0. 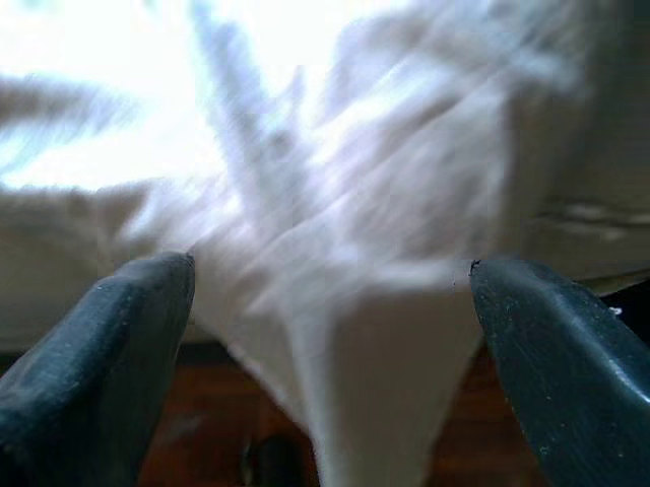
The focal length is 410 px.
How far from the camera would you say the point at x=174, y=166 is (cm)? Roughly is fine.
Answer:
15 cm, roughly.
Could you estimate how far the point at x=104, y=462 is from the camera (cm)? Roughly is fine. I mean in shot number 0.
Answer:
6 cm.
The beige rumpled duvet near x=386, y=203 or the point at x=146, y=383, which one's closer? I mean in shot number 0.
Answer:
The point at x=146, y=383 is nearer.
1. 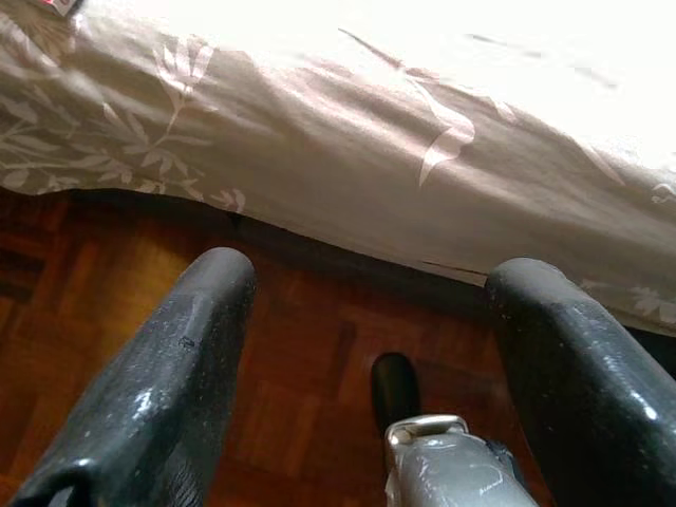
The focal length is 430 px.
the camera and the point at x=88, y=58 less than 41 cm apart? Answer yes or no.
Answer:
Yes.
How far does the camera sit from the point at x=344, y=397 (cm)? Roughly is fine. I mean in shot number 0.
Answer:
Estimated at 13 cm.
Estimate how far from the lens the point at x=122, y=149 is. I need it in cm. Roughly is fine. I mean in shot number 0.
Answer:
The depth is 16 cm.
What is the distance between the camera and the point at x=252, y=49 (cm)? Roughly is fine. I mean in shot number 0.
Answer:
That's 15 cm.
